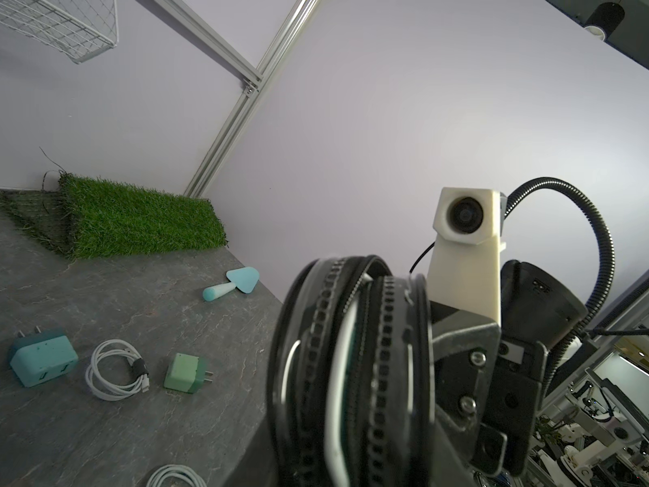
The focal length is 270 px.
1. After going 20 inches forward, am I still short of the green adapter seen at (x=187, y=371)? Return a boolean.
false
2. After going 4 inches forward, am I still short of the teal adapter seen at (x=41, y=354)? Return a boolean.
true
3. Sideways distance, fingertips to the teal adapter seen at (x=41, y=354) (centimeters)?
left: 32.3 centimeters
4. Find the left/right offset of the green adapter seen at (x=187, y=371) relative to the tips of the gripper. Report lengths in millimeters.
left: 218 millimeters
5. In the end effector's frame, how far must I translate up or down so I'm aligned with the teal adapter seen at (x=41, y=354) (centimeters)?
down: 14.8 centimeters
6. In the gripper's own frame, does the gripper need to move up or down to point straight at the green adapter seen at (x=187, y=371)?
down
